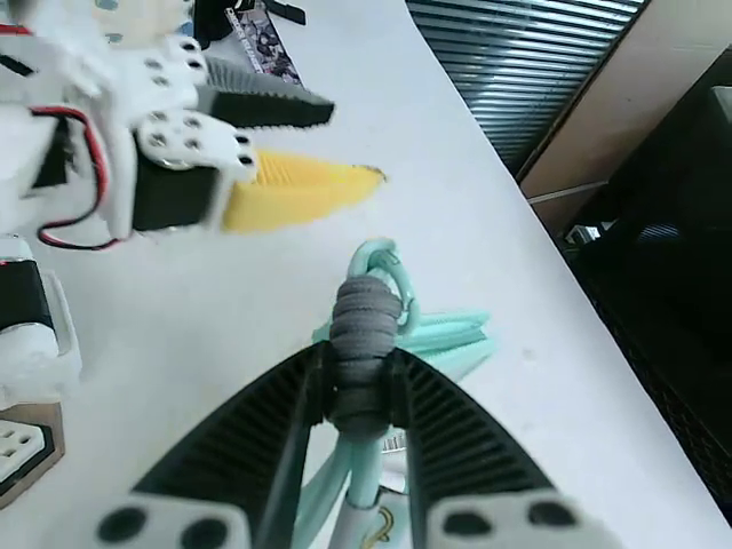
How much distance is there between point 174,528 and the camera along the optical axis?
7.1cm

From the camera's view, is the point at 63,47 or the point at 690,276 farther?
the point at 690,276

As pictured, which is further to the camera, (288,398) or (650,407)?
(650,407)

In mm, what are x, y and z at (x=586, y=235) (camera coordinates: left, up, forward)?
(-341, 65, 843)

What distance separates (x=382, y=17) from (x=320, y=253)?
40.7 cm

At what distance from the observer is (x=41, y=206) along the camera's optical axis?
0.148 m

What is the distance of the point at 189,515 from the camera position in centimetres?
7.3

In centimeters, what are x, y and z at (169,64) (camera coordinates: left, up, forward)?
(6.8, 6.9, 17.0)

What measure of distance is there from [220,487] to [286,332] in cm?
33.3

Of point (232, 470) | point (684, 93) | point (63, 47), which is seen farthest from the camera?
point (684, 93)

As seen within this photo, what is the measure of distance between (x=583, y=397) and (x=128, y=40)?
533 mm

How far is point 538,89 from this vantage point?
1208 millimetres

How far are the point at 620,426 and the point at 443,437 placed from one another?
476mm

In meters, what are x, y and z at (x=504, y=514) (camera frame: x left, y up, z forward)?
(-0.019, -0.035, 0.076)

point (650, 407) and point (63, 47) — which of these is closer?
point (63, 47)

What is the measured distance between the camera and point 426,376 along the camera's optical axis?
0.123m

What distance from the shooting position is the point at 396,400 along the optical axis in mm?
120

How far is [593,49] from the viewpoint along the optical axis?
1165 millimetres

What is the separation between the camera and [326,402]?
4.94 inches

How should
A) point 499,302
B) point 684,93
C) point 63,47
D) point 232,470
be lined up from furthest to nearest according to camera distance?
point 684,93, point 499,302, point 63,47, point 232,470

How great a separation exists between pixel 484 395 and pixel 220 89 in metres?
0.355

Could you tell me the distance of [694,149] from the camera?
0.564 m

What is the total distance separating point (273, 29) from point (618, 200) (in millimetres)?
1406
